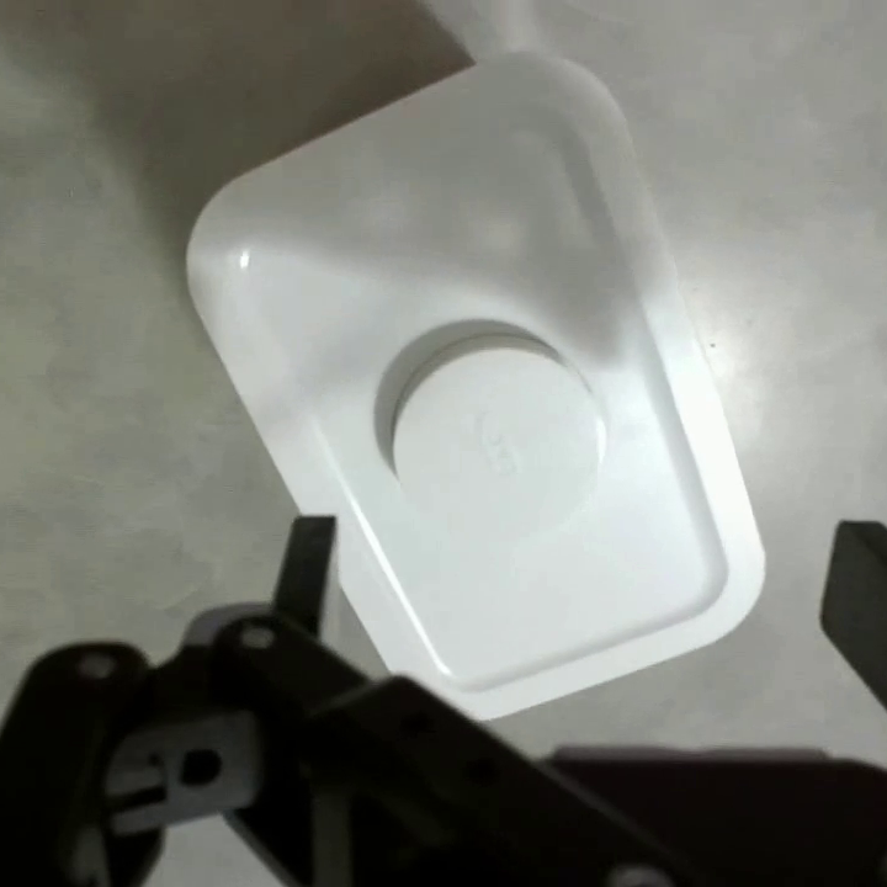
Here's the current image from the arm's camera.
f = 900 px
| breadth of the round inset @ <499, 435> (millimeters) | 53 |
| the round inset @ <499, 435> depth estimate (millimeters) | 222 |
